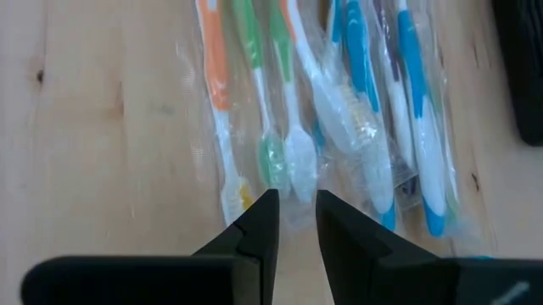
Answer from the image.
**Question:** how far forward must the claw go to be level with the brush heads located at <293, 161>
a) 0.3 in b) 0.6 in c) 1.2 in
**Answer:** c

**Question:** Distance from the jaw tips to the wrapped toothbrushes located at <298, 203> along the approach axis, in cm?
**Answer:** 2.3 cm

